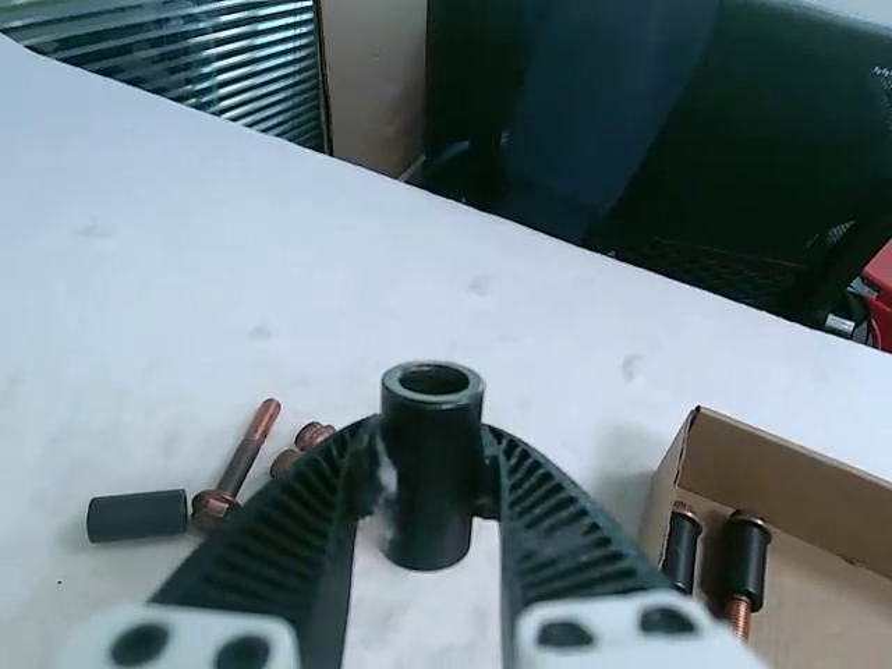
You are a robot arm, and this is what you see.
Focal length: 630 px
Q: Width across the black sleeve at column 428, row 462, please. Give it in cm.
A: 1.8 cm.
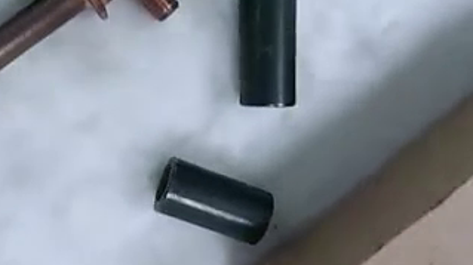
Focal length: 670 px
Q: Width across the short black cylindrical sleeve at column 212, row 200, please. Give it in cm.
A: 1.7 cm.
